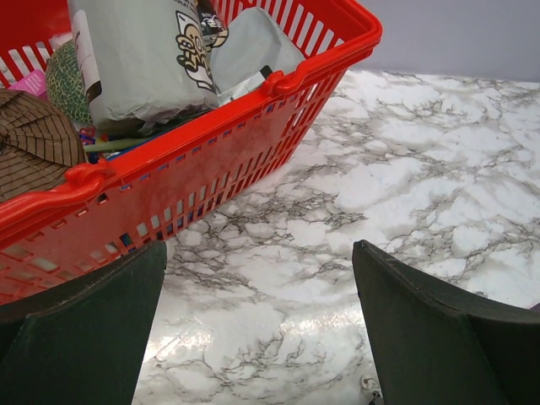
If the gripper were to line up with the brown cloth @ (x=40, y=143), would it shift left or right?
left

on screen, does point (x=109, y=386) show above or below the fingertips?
below

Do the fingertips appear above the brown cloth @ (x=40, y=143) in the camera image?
no

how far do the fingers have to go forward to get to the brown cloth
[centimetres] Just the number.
8.8

